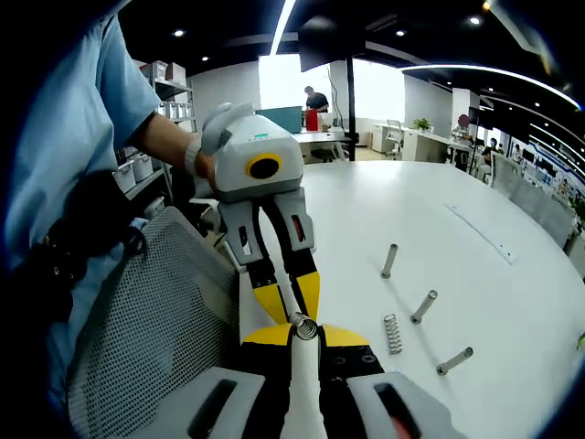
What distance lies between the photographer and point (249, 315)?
242mm

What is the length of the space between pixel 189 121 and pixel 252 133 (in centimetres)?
453.0

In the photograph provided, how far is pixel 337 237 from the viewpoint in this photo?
1.224 ft

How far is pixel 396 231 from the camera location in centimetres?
37.6

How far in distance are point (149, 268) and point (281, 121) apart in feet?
7.900

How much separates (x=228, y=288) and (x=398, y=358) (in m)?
0.266

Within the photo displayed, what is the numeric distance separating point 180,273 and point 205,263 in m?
0.051

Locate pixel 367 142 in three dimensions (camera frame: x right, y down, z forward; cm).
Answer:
(165.6, -221.6, 420.4)

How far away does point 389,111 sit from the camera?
3.720 metres

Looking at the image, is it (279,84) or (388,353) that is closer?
(388,353)

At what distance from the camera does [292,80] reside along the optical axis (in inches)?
131.15

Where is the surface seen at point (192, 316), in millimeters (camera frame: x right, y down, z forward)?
(-137, 107, 202)

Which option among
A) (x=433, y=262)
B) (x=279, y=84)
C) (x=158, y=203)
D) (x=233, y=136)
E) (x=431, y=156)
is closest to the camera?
(x=233, y=136)

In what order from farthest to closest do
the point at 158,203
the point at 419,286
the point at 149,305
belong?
the point at 158,203 → the point at 419,286 → the point at 149,305

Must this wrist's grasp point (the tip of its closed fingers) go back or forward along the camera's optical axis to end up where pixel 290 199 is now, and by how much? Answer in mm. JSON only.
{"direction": "forward", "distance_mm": 55}

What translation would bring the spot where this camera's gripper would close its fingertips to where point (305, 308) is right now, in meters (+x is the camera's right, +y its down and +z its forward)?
(0.000, 0.002, 0.029)

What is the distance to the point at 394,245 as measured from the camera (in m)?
0.255

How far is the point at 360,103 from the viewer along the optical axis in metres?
3.677

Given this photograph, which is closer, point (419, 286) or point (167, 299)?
point (167, 299)

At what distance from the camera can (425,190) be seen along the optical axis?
0.554 meters

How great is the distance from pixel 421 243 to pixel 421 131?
413.6cm

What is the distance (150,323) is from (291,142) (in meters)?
0.224

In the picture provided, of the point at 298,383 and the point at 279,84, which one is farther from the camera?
the point at 279,84

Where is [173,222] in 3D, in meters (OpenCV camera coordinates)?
(-0.177, -0.013, 0.229)

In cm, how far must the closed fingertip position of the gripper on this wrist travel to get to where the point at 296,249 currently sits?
6.3

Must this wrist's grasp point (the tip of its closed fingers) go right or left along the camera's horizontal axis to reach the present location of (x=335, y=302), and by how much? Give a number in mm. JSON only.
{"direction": "right", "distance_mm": 44}

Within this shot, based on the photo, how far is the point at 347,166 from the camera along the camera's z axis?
0.762m
